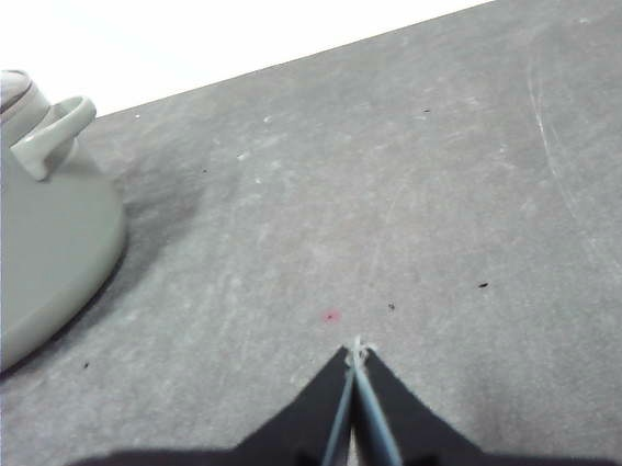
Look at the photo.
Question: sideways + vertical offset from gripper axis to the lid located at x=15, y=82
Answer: left by 22.2 cm / up by 6.5 cm

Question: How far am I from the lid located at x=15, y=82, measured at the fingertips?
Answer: 32.9 cm

